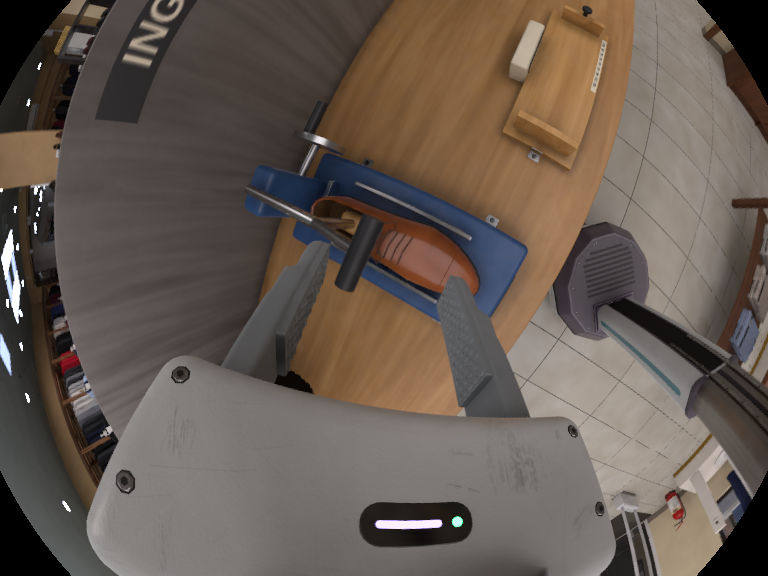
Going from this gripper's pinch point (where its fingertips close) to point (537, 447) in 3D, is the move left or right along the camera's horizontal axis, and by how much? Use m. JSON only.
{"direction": "right", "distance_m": 0.034}

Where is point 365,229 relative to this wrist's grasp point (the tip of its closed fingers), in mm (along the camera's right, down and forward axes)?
(-19, -46, 96)

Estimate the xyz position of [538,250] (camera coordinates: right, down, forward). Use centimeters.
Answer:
(29.4, -7.1, 42.3)

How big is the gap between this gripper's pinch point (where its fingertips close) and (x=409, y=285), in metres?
0.304

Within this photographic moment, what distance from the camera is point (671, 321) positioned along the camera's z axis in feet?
1.457

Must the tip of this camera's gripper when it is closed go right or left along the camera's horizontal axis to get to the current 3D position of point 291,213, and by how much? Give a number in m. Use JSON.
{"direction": "left", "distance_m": 0.120}

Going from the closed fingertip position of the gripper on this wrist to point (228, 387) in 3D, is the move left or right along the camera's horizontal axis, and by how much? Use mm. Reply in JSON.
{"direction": "left", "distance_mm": 31}

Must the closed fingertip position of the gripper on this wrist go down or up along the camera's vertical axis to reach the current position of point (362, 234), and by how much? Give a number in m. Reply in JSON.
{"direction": "up", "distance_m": 0.042}

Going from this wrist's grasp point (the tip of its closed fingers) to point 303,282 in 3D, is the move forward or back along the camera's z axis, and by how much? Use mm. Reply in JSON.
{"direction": "back", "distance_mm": 50}

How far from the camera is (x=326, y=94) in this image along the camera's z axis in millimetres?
467

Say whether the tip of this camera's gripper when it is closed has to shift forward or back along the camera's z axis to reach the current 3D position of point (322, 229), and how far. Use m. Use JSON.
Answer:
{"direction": "forward", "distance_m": 0.139}

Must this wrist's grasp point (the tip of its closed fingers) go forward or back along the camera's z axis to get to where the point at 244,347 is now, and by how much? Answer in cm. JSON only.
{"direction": "back", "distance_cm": 8.4}

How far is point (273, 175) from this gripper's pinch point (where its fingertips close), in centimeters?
29.8

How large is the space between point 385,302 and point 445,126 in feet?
1.283

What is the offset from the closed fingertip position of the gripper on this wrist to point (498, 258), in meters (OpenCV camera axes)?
(0.191, -0.040, 0.254)

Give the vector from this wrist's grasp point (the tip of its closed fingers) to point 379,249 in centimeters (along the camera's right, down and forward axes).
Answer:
(-0.8, -4.7, 23.1)

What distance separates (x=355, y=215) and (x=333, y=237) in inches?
5.33

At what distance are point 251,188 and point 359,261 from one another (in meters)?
0.217

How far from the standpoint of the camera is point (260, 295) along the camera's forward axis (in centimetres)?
67.7

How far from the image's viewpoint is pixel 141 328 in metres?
0.334
